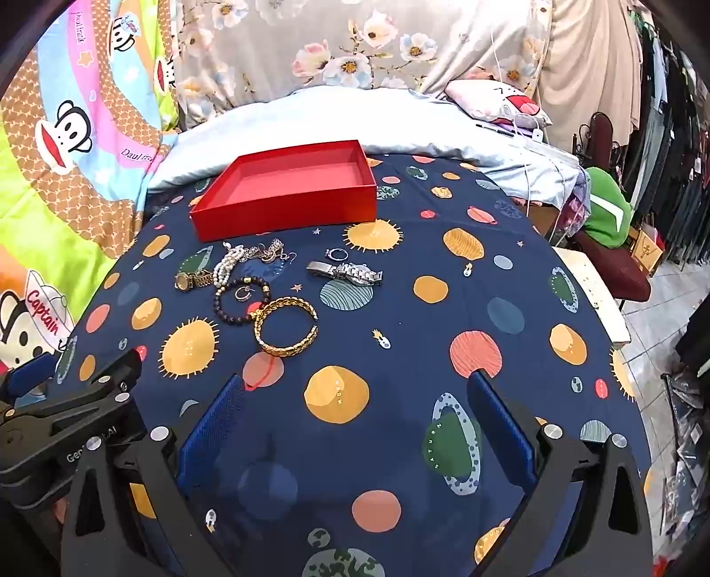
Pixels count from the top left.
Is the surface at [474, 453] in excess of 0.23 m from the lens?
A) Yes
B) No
B)

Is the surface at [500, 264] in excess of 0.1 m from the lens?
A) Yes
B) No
A)

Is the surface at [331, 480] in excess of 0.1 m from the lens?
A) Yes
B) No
A)

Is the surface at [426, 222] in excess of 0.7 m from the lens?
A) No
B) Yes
A)

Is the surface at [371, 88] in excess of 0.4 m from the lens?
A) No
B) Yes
B)

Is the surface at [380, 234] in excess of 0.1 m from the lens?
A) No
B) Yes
B)

